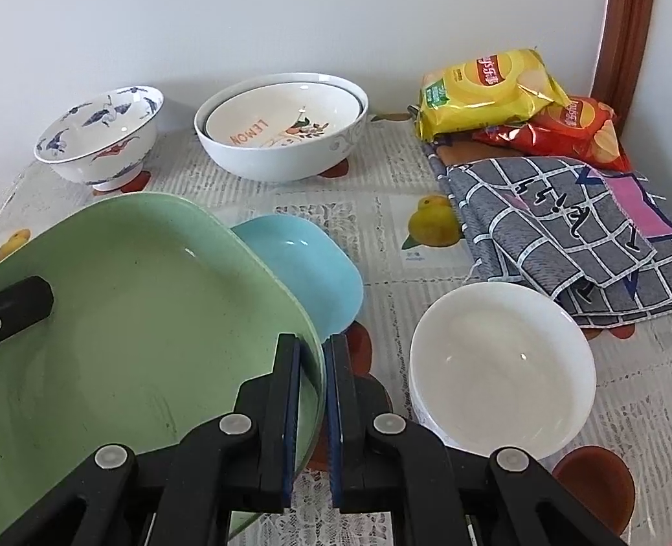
depth of point column 509, row 41
Round it.
=> 0.48 m.
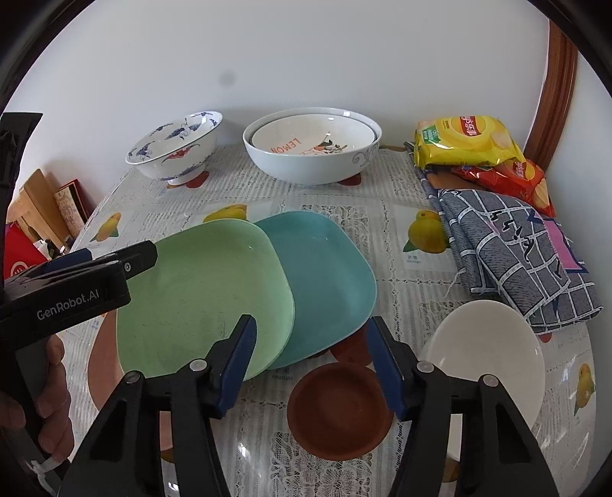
depth of point column 376, row 324
Round it.
=> 0.10 m.
